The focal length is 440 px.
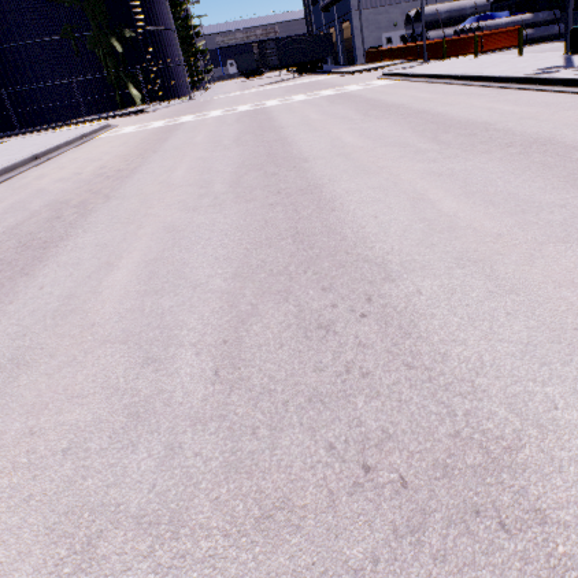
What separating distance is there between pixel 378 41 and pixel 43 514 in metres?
49.3

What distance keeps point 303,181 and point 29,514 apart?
5520 millimetres

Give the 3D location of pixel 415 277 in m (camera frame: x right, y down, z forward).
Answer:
(1.06, -0.11, 3.60)

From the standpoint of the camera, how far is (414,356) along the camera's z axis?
9.09 feet

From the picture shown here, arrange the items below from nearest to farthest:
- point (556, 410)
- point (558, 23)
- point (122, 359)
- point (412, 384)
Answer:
1. point (556, 410)
2. point (412, 384)
3. point (122, 359)
4. point (558, 23)

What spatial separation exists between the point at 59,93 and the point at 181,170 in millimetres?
31985

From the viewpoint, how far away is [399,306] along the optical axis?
3.29 m

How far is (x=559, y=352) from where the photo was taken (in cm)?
254

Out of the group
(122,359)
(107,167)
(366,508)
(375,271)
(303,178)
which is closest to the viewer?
(366,508)

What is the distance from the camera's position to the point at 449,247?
395 centimetres

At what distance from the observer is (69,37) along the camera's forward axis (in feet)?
107

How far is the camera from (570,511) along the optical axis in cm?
180

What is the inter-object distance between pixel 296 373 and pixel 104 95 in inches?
1437

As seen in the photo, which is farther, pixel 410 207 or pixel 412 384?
pixel 410 207

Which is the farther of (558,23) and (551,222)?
(558,23)

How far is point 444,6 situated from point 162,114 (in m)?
23.2

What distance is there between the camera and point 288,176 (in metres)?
7.36

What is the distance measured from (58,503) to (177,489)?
2.01 feet

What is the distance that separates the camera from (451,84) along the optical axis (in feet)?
49.4

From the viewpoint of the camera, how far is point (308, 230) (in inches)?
195

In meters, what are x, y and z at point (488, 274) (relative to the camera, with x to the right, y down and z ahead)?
(1.60, -0.12, 3.42)

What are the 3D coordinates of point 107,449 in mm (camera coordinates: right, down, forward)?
(-1002, 877, 2641)
